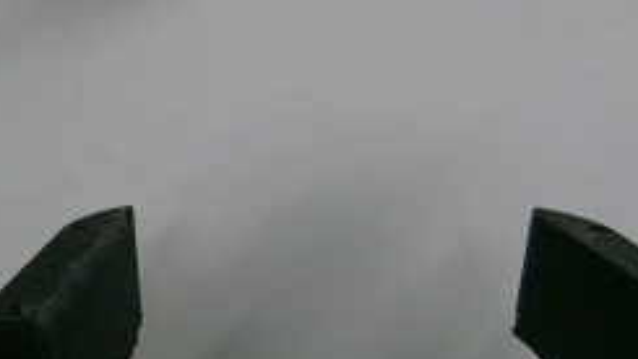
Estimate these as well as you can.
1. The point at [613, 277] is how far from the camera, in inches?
3.1 inches
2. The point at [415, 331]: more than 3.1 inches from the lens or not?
yep
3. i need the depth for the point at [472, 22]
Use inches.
7.1 inches
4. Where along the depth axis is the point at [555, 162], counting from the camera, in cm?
15.5 centimetres
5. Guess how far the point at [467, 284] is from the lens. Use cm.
13.5 centimetres
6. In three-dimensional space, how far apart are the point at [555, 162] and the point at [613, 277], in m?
0.082 metres
